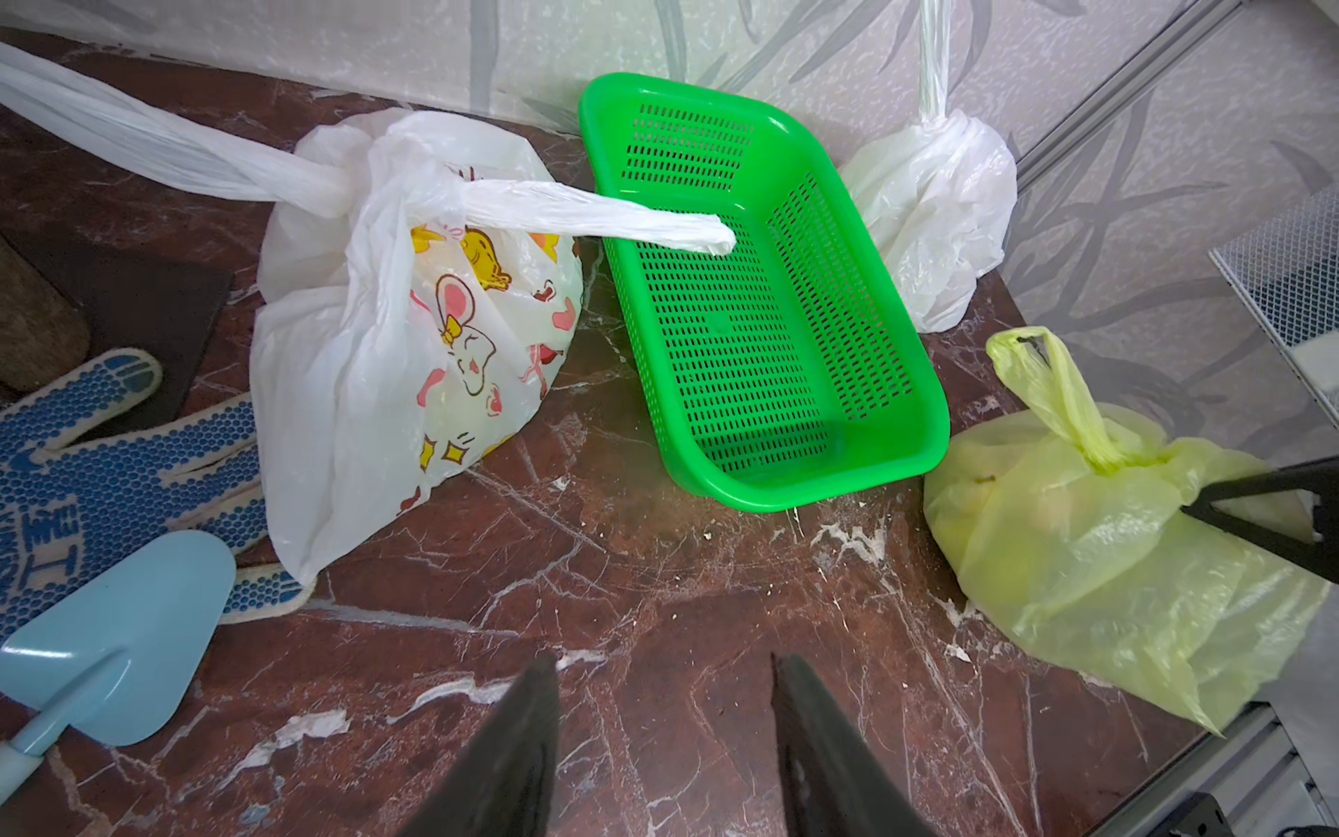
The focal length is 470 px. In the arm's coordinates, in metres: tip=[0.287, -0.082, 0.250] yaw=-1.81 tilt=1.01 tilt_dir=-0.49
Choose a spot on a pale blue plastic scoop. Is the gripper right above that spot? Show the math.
Pale blue plastic scoop: at (123, 636)
Where the gripper would land: (520, 684)
Offset right in the image ≈ -0.192 m
Offset up in the image ≈ 0.019 m
Image right, in the arm's axes = (cos(yaw), sin(yaw)) = (cos(-1.81), sin(-1.81)) = (-0.237, -0.972)
Image up, in the arm's axes = (-sin(yaw), cos(yaw)) = (0.972, -0.237)
Move = offset right × image right + offset up × image up = -0.192 × (-0.237, -0.972) + 0.019 × (0.972, -0.237) = (0.064, 0.182) m
Target = tip + move = (0.287, -0.082) + (0.064, 0.182) = (0.351, 0.100) m
Length of the move = √(0.064² + 0.182²) = 0.193 m
Lined up (within 0.02 m)? 0.193 ≥ 0.02, so no
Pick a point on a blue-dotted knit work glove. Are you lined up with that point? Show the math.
Blue-dotted knit work glove: at (109, 472)
Where the gripper would land: (520, 684)
Offset right in the image ≈ -0.227 m
Offset up in the image ≈ 0.093 m
Image right, in the arm's axes = (cos(yaw), sin(yaw)) = (cos(-1.81), sin(-1.81)) = (-0.237, -0.972)
Image up, in the arm's axes = (-sin(yaw), cos(yaw)) = (0.972, -0.237)
Move = offset right × image right + offset up × image up = -0.227 × (-0.237, -0.972) + 0.093 × (0.972, -0.237) = (0.144, 0.199) m
Target = tip + move = (0.287, -0.082) + (0.144, 0.199) = (0.431, 0.117) m
Length of the move = √(0.144² + 0.199²) = 0.246 m
Lined up (within 0.02 m)? 0.246 ≥ 0.02, so no
